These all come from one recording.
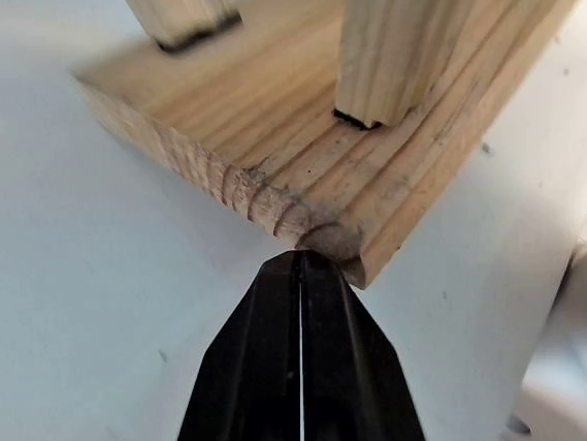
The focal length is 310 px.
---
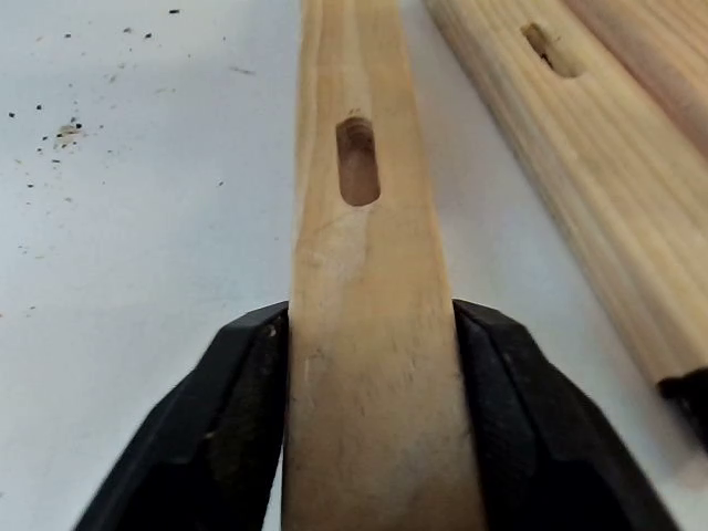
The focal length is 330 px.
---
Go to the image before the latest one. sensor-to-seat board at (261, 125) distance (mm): 104
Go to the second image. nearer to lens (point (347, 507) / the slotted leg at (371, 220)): point (347, 507)
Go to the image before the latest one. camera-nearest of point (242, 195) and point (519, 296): point (242, 195)
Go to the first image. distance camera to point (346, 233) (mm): 85
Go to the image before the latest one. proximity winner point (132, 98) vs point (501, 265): point (132, 98)
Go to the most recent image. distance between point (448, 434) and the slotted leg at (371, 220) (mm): 55
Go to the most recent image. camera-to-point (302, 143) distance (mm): 104
